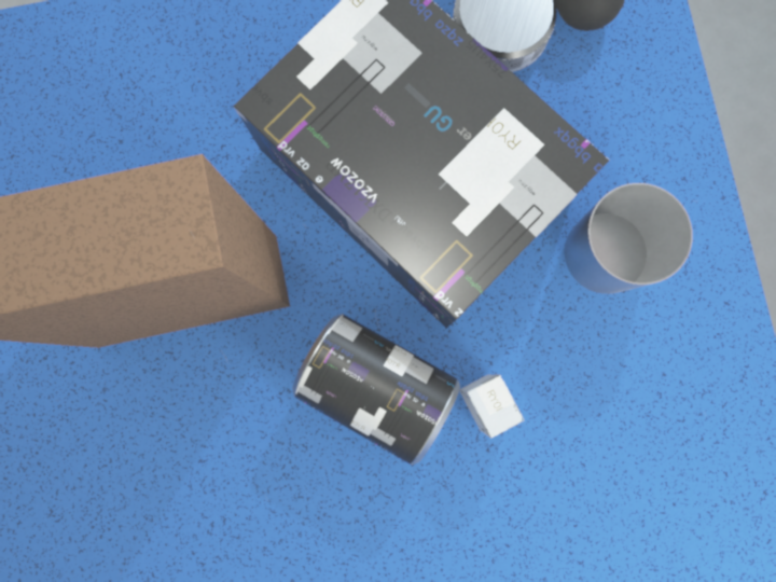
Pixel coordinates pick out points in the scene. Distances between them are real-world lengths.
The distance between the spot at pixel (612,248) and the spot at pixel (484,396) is 0.179 meters.
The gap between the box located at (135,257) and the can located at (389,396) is 0.042 meters.
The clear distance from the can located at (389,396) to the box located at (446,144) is 0.033 meters.
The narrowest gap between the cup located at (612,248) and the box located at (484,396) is 0.105 meters.
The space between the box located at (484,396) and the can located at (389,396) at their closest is 0.004 meters.
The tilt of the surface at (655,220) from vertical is 2 degrees.
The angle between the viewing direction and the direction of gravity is 7 degrees.
